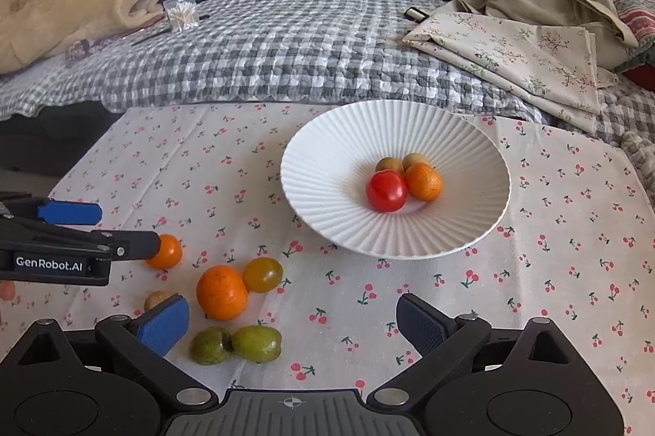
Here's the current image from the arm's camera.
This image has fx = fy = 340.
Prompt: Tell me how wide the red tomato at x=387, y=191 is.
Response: I'd put it at 37 millimeters.

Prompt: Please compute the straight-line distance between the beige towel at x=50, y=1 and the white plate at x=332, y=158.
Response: 1194 millimeters

